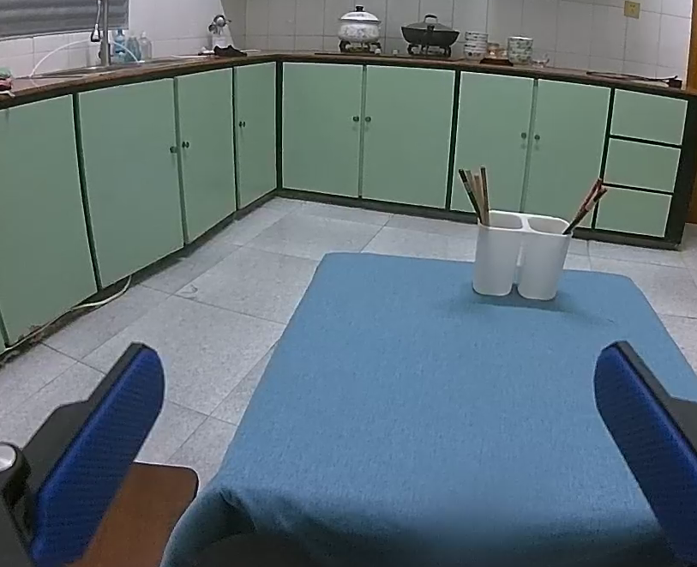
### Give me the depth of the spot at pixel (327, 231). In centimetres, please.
245

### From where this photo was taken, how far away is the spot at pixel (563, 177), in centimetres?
229

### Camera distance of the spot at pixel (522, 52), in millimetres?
2212

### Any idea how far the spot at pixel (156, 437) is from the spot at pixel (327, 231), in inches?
57

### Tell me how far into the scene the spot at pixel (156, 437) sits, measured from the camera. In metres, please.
1.20

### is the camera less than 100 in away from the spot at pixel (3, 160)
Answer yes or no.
Yes.

